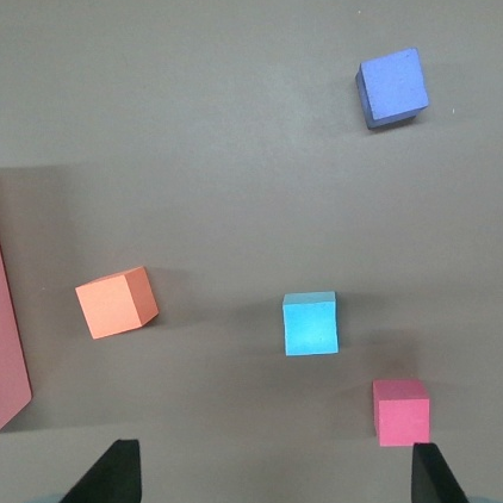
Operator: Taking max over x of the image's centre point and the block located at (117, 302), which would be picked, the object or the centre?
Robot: the centre
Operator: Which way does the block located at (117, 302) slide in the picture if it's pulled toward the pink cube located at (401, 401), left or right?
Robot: right
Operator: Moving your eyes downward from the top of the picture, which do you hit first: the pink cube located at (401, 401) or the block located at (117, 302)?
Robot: the block
